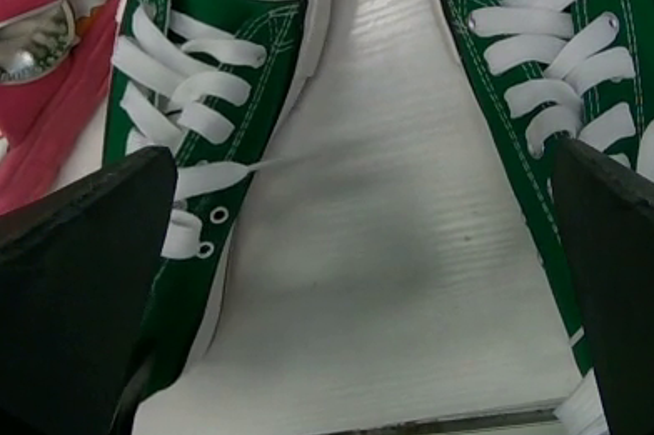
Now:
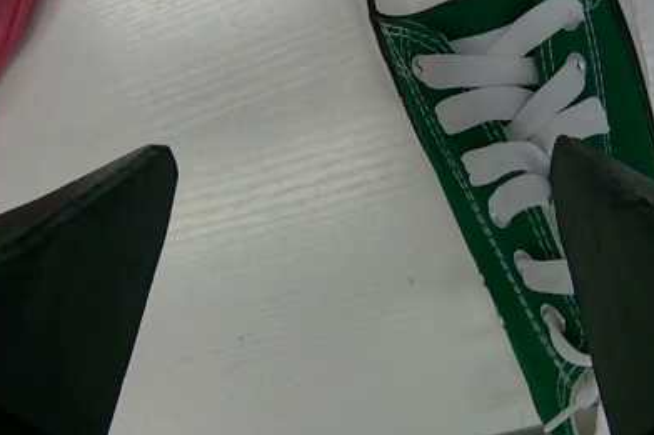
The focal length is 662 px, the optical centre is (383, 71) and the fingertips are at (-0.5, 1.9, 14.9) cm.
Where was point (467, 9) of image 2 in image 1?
out of view
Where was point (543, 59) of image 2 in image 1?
[577, 14]
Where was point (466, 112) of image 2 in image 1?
[508, 55]
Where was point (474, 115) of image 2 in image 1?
[515, 57]
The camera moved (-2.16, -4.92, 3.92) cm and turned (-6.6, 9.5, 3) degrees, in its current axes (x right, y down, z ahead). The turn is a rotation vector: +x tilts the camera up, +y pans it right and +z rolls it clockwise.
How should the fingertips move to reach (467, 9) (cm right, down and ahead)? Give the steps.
Match in image 1: out of view, so can't triangulate
Estimated depth ≈ 21.4 cm
Right of the camera = (x − centre x) × depth ÷ focal length = (467 − 383) × 21.4 ÷ 662 = 2.7 cm
Down from the camera = (y − centre y) × depth ÷ focal length = (9 − 71) × 21.4 ÷ 662 = -2.0 cm
Offset = (right, down, depth) − fingertips = (2.7, -2.0, 21.4) − (-0.5, 1.9, 14.9) = (3.2, -3.9, 6.5) cm
Is that point where the fingertips would close? no
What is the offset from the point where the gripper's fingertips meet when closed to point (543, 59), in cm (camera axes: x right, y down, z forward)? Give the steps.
Match in image 1: (577, 14)
Lens distortion: small
With the camera's turn undone = (577, 14) rotated by (6.6, -9.5, -3) degrees = (459, -68)
Shift in y = -68 − 59 = -127 px
Pixels from centre = -68 − 71 = -139 px
Depth = (focal length × move down − pixels from centre × move ahead) ÷ shift = (662 × (-4.92) − (-139) × 3.92) ÷ (-127) = (-3257.04 − (-544.88)) ÷ (-127) = -2712.16 ÷ (-127) = 21.4 cm
Right of the camera = (x − centre x) × depth ÷ focal length = (543 − 383) × 21.4 ÷ 662 = 5.2 cm
Down from the camera = (y − centre y) × depth ÷ focal length = (59 − 71) × 21.4 ÷ 662 = -0.4 cm
Offset = (right, down, depth) − fingertips = (5.2, -0.4, 21.4) − (-0.5, 1.9, 14.9) = (5.7, -2.3, 6.5) cm
Is that point where the fingertips would close? no
